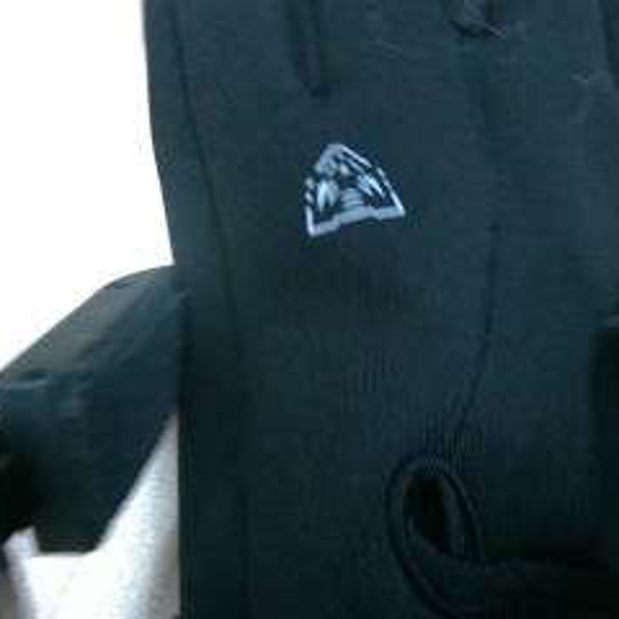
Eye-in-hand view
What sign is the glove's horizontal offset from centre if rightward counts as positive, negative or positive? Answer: positive
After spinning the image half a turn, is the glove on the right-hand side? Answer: no
